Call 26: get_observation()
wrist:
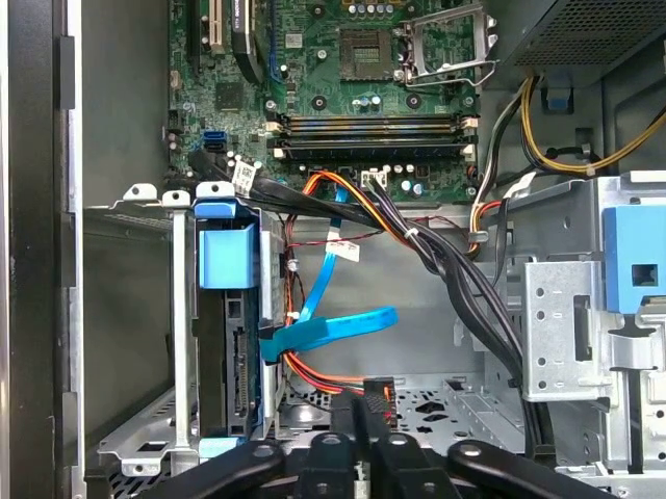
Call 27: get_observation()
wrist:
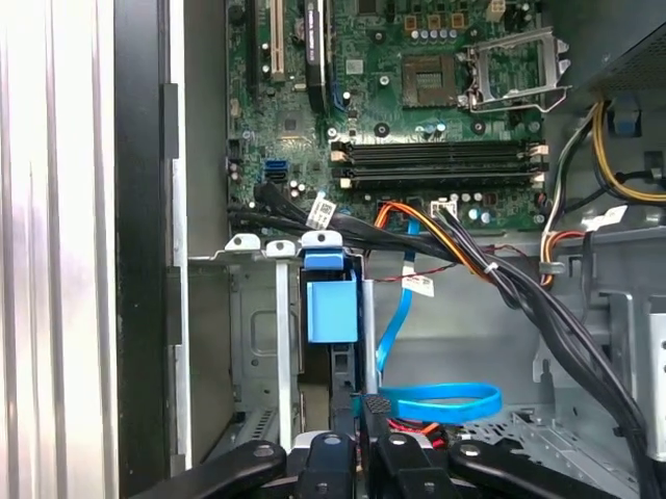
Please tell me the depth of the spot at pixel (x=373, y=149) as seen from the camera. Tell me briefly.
About 31.4cm from the camera.
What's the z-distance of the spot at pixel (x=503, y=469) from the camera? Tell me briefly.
The spot at pixel (x=503, y=469) sits about 10.0cm away.
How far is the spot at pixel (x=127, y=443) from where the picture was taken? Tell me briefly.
Roughly 16.0cm.
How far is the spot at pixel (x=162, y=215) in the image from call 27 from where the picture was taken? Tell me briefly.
Roughly 16.5cm from the viewpoint.
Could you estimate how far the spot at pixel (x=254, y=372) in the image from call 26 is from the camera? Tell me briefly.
Roughly 19.6cm.
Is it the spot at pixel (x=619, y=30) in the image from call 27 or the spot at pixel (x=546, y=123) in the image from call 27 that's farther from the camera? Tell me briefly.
The spot at pixel (x=546, y=123) in the image from call 27, it's more distant.
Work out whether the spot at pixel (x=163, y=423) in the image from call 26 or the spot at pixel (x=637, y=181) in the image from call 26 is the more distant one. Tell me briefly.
My answer is the spot at pixel (x=163, y=423) in the image from call 26.
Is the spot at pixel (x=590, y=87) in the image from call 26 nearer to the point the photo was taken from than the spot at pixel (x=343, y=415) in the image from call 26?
no
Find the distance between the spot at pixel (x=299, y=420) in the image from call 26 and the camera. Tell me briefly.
26.4cm or so.
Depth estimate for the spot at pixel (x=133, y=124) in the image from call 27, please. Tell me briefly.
16.4cm, roughly.
